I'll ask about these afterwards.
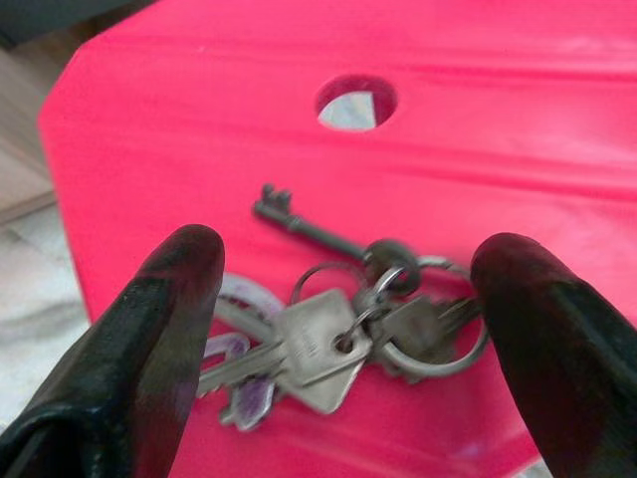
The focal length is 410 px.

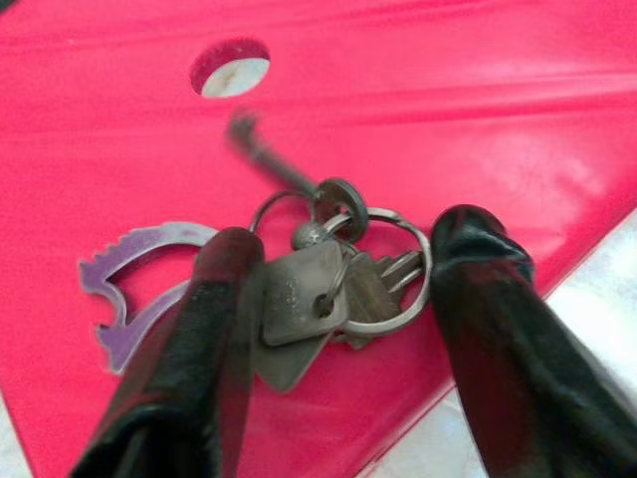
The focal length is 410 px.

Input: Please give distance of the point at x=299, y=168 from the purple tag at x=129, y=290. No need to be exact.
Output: Roughly 6 cm in a straight line.
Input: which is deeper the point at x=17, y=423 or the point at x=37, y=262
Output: The point at x=37, y=262 is deeper.
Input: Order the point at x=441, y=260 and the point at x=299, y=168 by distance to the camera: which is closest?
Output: The point at x=441, y=260 is closest.
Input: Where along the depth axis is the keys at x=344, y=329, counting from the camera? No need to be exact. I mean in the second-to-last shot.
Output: The camera is 11 cm from the keys at x=344, y=329.
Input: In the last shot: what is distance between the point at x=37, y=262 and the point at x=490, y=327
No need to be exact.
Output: It comes to 14 cm.
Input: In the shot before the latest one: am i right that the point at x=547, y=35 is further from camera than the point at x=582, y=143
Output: yep
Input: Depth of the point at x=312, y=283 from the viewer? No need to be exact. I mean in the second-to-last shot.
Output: It's about 12 cm away.
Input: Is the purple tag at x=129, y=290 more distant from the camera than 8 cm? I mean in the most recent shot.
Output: yep
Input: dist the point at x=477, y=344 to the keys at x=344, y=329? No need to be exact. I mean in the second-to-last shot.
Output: ~3 cm
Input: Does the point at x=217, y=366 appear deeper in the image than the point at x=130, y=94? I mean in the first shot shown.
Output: nope
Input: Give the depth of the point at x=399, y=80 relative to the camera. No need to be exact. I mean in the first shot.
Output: It's roughly 16 cm from the lens.
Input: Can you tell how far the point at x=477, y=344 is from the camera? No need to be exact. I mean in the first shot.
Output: Approximately 10 cm.
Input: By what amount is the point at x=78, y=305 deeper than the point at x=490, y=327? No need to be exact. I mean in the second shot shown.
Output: 5 cm.
